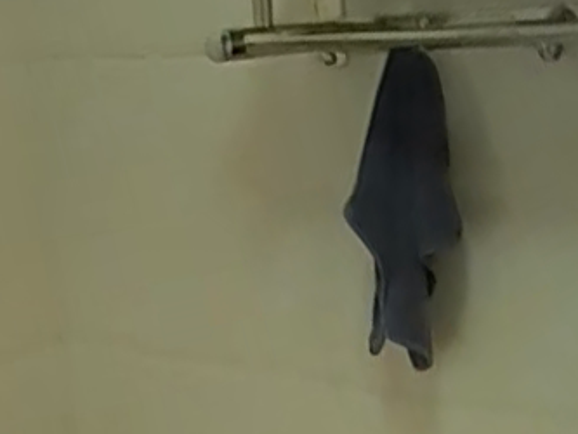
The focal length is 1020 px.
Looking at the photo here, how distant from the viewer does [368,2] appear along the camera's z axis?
0.87 m

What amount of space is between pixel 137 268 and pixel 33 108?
20.7 centimetres

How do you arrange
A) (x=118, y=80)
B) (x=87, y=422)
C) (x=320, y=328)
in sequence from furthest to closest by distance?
1. (x=87, y=422)
2. (x=320, y=328)
3. (x=118, y=80)

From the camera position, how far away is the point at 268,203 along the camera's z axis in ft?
3.24

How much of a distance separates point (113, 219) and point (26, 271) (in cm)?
16.2

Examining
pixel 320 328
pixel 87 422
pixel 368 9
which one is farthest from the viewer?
pixel 87 422

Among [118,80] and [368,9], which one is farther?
[118,80]

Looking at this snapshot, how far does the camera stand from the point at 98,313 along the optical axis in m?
1.18

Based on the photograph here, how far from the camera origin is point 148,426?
47.62 inches

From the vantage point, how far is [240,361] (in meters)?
1.14

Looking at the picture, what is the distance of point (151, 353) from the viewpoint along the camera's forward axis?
117.3cm

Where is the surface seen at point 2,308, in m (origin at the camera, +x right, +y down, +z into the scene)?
(-0.345, 0.110, 1.239)

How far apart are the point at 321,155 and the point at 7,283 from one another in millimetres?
489

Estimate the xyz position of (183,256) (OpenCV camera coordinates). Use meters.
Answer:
(-0.113, 0.042, 1.095)

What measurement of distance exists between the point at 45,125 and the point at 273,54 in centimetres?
41.1

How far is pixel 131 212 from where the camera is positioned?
1099 mm

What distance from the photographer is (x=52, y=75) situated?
1037mm

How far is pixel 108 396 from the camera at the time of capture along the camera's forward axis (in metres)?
1.21

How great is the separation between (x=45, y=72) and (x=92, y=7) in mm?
145

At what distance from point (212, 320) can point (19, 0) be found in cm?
40.2

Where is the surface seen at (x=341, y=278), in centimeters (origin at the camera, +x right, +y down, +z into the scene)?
(5.4, 6.3, 105.1)

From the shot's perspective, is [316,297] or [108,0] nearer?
[108,0]

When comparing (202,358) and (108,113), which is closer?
(108,113)
